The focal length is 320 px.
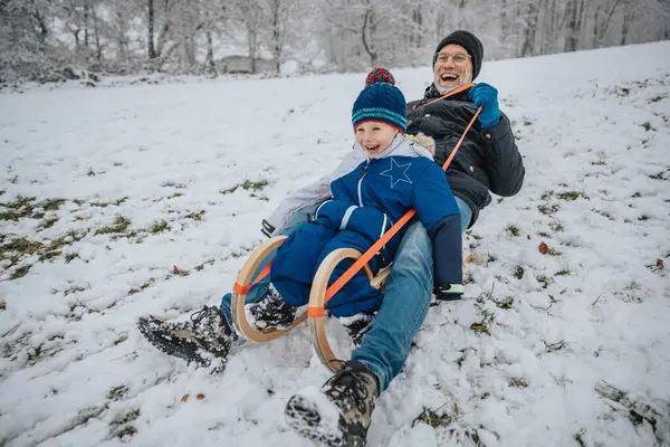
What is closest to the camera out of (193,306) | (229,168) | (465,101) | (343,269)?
(343,269)

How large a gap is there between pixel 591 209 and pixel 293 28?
2353cm

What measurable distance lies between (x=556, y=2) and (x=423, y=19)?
13.0 m

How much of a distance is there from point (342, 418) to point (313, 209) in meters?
1.50

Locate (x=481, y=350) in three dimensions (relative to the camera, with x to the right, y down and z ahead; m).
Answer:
(0.91, 0.79, 2.00)

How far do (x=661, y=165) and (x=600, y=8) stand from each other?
3463 cm

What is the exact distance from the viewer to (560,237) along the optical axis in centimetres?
295

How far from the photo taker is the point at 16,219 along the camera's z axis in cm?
393

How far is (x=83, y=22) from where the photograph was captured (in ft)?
55.5

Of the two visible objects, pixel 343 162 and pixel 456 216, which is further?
pixel 343 162

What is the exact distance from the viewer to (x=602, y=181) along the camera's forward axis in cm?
362

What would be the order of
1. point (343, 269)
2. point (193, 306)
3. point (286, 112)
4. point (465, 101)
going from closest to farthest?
point (343, 269) < point (193, 306) < point (465, 101) < point (286, 112)

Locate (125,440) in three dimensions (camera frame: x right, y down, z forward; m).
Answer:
(-1.08, 1.12, 1.66)

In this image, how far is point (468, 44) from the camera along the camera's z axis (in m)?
3.08

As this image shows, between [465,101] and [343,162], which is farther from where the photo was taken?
[465,101]

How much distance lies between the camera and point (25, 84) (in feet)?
38.5

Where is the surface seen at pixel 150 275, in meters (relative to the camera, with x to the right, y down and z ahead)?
(-1.71, 0.48, 2.99)

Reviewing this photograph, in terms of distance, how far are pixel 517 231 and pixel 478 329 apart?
1.42m

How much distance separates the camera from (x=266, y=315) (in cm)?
207

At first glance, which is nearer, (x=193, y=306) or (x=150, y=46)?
(x=193, y=306)

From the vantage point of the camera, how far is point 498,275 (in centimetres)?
264

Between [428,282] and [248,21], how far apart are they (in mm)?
23872

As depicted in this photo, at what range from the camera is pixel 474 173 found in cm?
272
